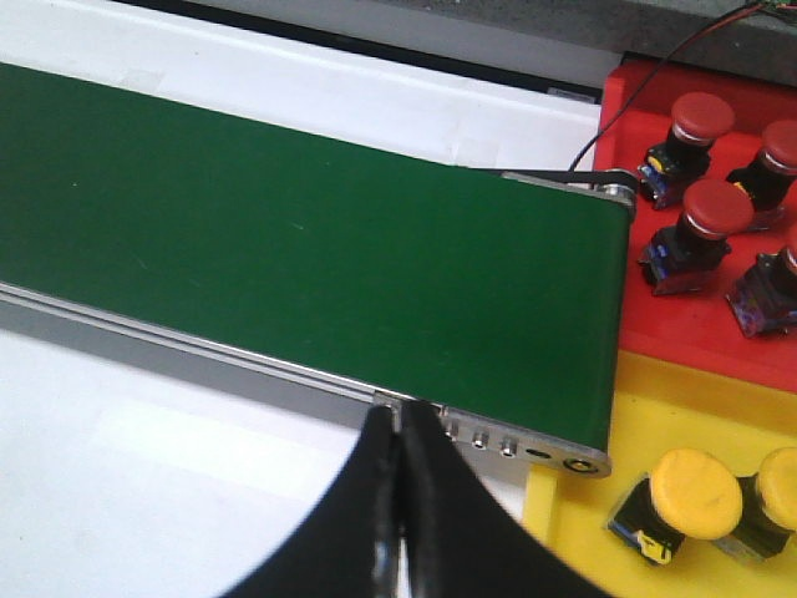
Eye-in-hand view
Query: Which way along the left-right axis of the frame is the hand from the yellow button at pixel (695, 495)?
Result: left
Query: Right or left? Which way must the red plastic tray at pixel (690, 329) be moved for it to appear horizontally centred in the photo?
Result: left
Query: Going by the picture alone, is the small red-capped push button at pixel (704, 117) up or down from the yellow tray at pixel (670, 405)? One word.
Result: up
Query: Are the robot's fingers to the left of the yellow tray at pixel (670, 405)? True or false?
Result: true
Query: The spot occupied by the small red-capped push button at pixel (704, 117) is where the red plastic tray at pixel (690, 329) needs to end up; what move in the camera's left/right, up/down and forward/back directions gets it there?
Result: 6 millimeters to the right, 133 millimeters up, 4 millimeters back
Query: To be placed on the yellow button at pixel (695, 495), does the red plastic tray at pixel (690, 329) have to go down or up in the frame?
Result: down
